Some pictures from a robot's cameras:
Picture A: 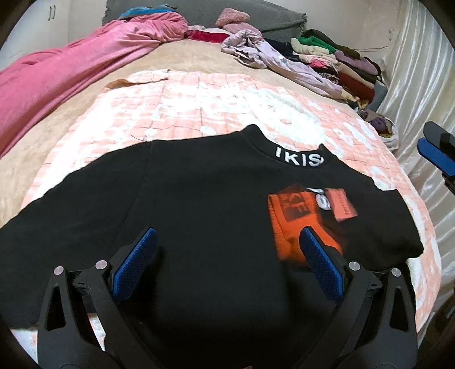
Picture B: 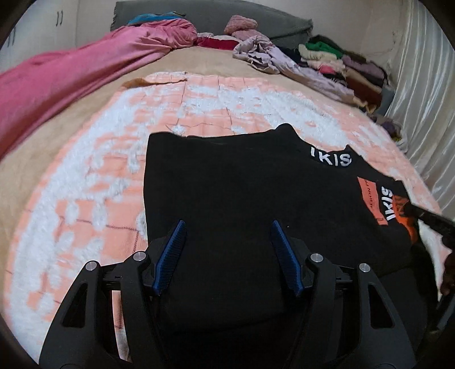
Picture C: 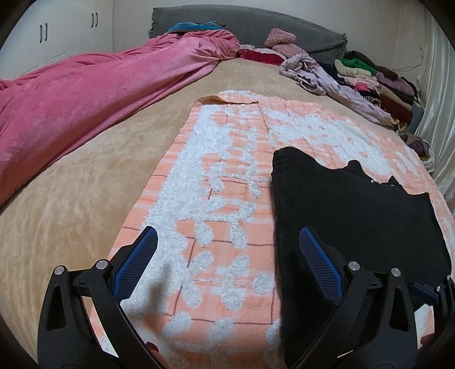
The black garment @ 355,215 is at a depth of 15.4 cm.
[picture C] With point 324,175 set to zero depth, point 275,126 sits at 14.6 cm.
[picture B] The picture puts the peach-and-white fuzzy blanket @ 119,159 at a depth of 16.0 cm.
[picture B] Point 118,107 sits 23.6 cm from the camera.
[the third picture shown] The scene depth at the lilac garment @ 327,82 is 67.0 cm.
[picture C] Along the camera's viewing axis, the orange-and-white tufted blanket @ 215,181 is 20.9 cm out.
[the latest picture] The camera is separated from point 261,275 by 13.7 cm.
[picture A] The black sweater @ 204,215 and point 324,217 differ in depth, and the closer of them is the black sweater @ 204,215.
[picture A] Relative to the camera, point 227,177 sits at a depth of 17.1 cm.
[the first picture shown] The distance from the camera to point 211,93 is 34.0 cm.
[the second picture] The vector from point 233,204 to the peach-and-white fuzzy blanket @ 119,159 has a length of 12.9 cm.
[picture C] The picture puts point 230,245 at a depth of 15.6 cm.
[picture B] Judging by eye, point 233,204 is 12.8 cm from the camera.
